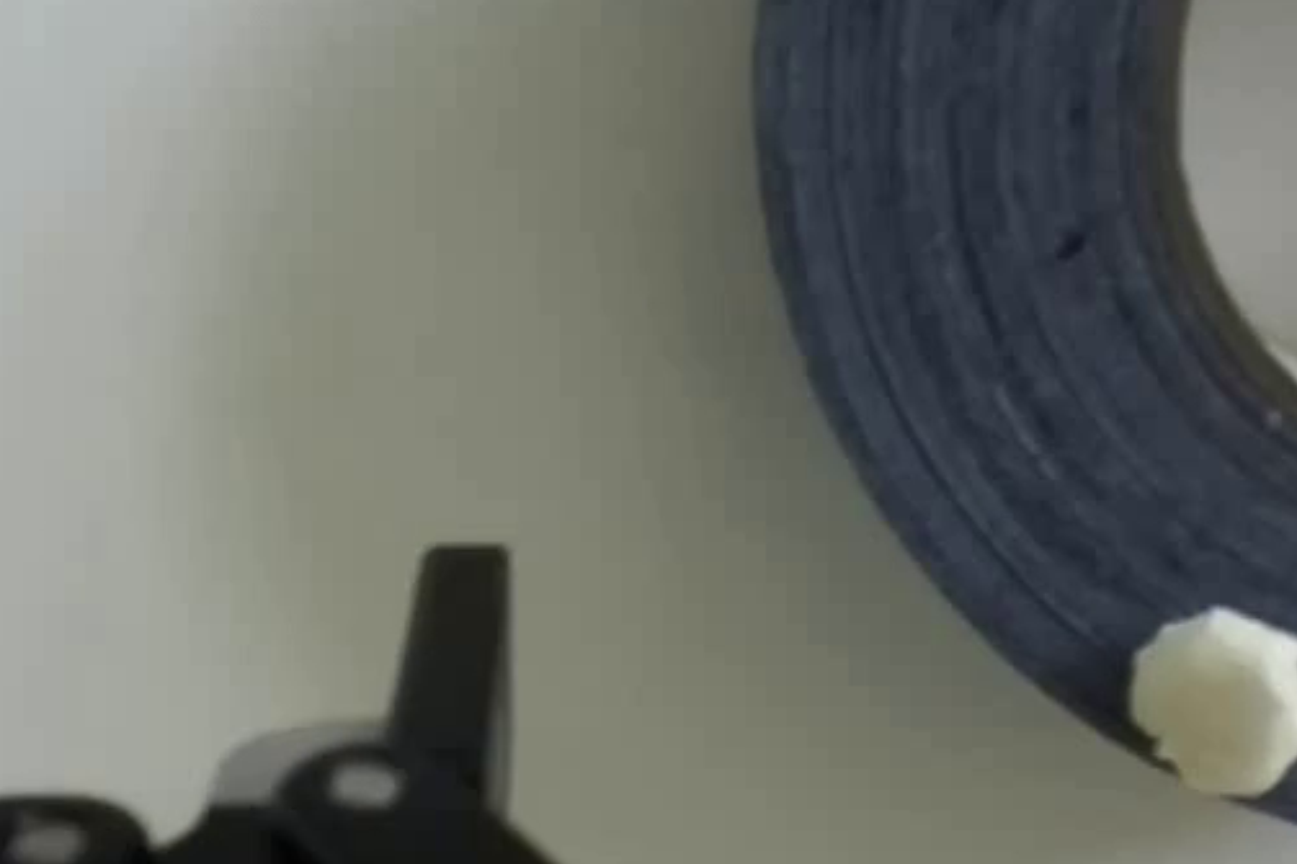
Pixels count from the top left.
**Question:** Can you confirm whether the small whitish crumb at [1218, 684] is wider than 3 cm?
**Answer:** nope

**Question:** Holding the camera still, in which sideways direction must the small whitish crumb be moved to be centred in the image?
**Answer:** left

